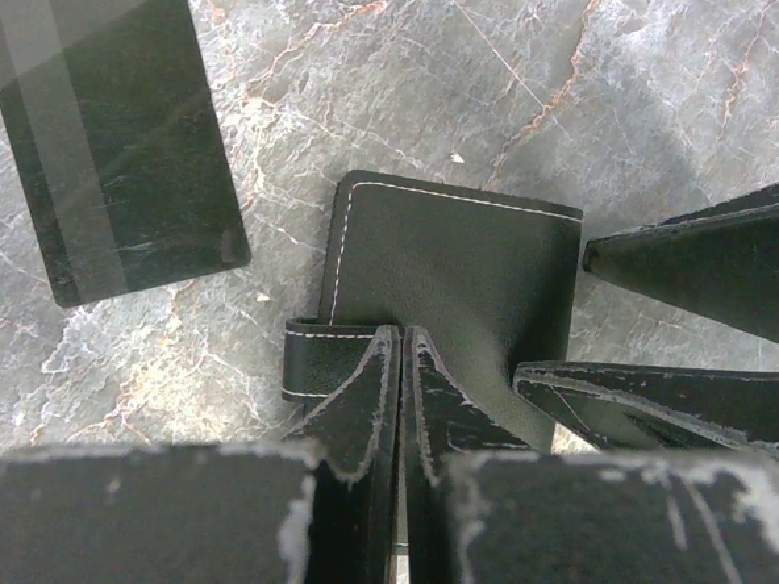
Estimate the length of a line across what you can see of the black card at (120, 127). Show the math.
Actual span ≈ 5.3 cm
Opposite edges: (14, 154), (211, 105)
Span in the image = √((211 - 14)² + (154 - 105)²) = 203 px
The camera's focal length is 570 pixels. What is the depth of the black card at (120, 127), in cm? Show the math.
Depth = focal length × actual span / span in the image = 570 × 5.3 / 203 = 14.9 cm
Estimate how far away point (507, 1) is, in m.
0.177
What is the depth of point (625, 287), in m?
0.181
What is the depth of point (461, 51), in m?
0.175
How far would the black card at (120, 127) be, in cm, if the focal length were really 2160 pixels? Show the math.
Depth = focal length × actual span / span in the image = 2160 × 5.3 / 203 = 56.4 cm
